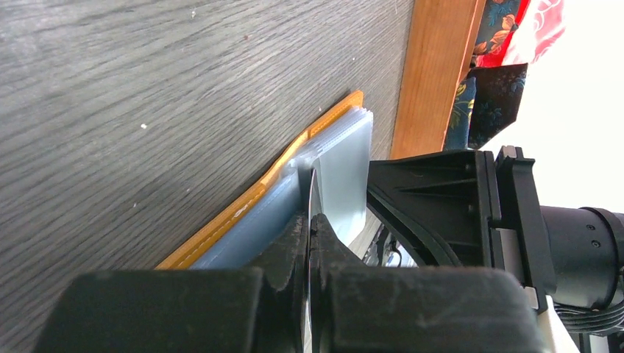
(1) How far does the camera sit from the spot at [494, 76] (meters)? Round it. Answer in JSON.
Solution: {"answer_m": 0.33}
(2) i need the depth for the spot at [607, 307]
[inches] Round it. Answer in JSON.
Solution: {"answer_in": 6}
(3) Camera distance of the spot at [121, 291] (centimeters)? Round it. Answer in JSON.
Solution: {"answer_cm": 3}
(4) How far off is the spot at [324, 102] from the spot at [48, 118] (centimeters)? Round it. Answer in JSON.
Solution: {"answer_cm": 12}
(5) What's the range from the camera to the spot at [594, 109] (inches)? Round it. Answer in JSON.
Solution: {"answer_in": 21}
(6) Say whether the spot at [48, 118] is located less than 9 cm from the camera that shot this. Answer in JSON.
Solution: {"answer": true}
